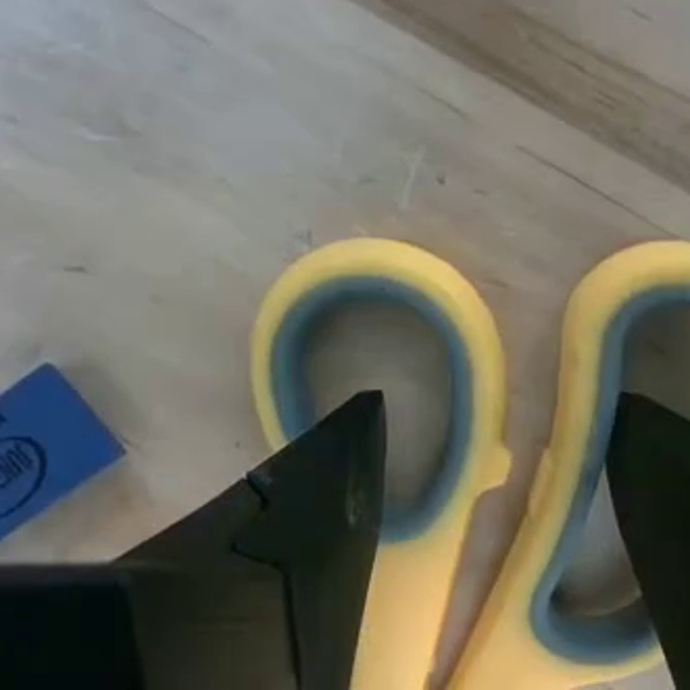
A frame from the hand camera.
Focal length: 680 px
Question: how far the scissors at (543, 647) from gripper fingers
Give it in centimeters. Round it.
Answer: 4 cm

